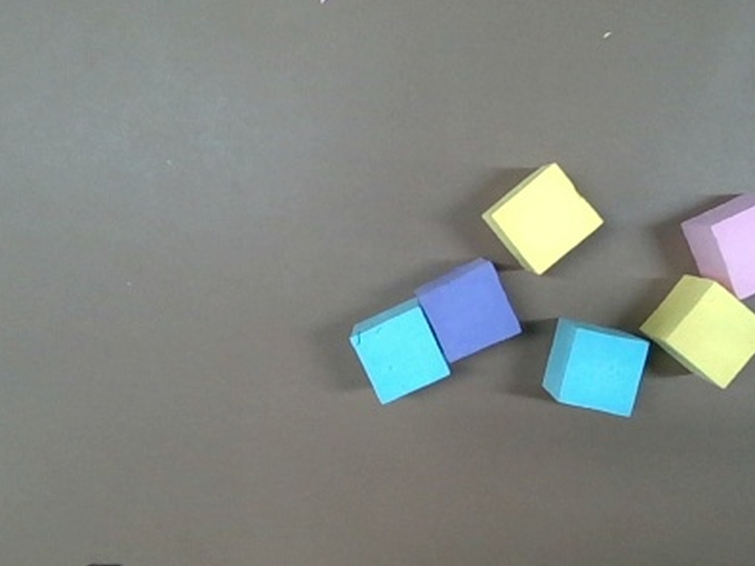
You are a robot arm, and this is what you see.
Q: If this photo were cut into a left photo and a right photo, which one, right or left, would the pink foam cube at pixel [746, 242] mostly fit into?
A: right
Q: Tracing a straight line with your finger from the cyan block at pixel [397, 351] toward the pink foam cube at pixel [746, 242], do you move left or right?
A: right
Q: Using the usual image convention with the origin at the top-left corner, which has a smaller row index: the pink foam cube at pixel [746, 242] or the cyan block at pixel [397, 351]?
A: the pink foam cube
